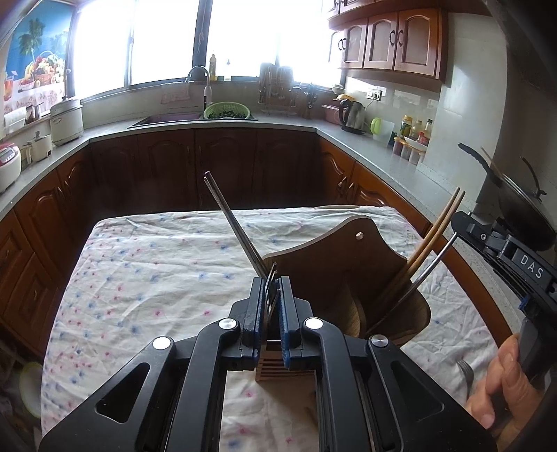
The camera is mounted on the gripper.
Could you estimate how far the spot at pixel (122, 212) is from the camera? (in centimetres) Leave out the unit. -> 123.6
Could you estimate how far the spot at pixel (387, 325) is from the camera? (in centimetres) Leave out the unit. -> 16.6
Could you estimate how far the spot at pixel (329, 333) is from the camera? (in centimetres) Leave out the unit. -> 6.9
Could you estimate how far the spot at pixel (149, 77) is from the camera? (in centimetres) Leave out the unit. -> 129.3
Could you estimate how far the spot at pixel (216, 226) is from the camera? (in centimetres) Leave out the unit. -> 40.5
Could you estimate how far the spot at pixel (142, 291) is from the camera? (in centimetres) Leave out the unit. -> 27.1
